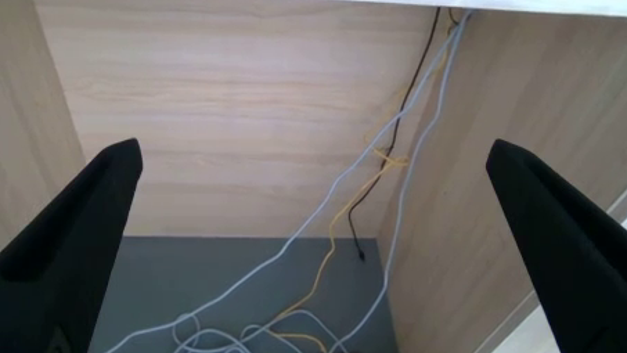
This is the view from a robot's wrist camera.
<question>Camera distance of the surface at (187, 220), in cm? Format: JSON</question>
<answer>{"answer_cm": 116.4}</answer>
<question>Camera distance of the surface at (265, 150), in cm? Format: JSON</question>
<answer>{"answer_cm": 101.3}</answer>
<question>Camera distance of the surface at (123, 129), in cm? Format: JSON</question>
<answer>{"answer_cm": 93.9}</answer>
<question>Camera distance of the surface at (526, 68), in cm? Format: JSON</question>
<answer>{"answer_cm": 64.2}</answer>
<question>Camera distance of the surface at (447, 262), in cm? Format: JSON</question>
<answer>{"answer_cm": 85.5}</answer>
<question>Camera distance of the surface at (211, 299), in cm? Format: JSON</question>
<answer>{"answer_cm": 110.7}</answer>
<question>What's the depth to the surface at (166, 299), in cm? Format: JSON</question>
<answer>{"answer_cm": 109.4}</answer>
